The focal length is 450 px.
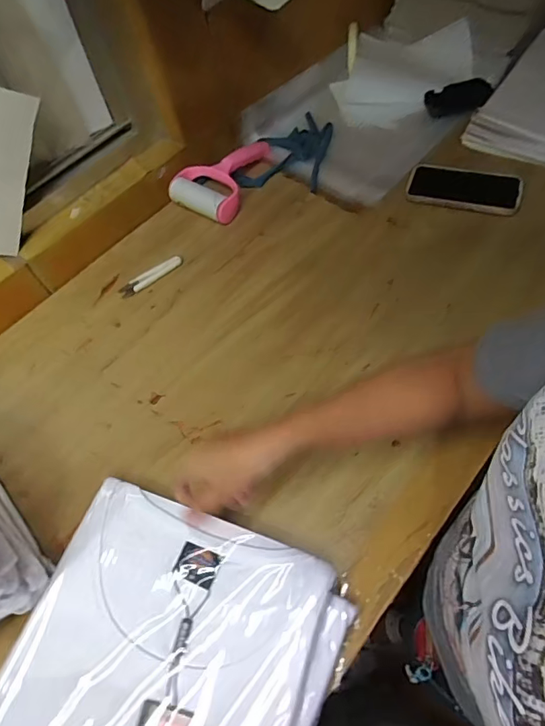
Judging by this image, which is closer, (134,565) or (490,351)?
(490,351)

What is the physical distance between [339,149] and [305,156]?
64mm

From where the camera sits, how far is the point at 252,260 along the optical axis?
0.67 meters

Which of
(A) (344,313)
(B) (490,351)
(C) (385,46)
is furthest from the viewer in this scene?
(C) (385,46)

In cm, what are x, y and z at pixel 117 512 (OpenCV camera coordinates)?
(-16.0, 15.5, 46.8)

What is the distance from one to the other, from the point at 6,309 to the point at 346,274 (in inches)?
19.06

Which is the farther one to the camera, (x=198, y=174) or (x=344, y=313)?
(x=198, y=174)

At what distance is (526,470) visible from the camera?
0.28 metres

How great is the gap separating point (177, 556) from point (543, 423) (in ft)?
1.11

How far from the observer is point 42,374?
60.7 cm

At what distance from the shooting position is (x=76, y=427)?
567mm

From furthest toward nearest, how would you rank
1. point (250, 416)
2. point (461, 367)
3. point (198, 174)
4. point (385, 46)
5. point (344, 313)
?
point (385, 46)
point (198, 174)
point (344, 313)
point (250, 416)
point (461, 367)

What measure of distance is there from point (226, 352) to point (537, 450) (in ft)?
1.30

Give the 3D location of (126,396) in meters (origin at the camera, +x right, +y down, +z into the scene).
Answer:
(-0.187, 0.043, 0.583)

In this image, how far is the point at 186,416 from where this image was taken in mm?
556

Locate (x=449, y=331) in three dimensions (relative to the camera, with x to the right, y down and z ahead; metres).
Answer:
(0.223, -0.040, 0.573)

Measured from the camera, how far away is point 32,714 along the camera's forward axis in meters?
0.39

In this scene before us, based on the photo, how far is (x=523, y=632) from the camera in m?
0.25

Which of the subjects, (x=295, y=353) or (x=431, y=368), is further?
(x=295, y=353)

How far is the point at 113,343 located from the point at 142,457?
17.6 centimetres

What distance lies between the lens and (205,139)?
2.807 ft

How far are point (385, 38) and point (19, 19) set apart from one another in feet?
2.28

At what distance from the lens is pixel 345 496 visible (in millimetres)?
486
